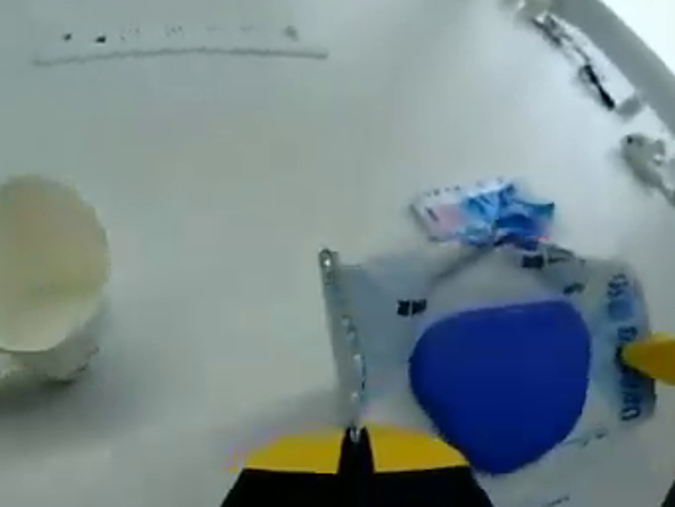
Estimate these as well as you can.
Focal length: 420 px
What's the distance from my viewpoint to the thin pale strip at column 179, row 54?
~0.33 m
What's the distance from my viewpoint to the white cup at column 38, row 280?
~0.13 m
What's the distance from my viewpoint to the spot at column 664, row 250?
~0.55 m
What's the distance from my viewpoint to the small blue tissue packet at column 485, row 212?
~0.36 m
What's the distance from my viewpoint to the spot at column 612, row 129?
~0.75 m
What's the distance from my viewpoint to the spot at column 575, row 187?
~0.49 m
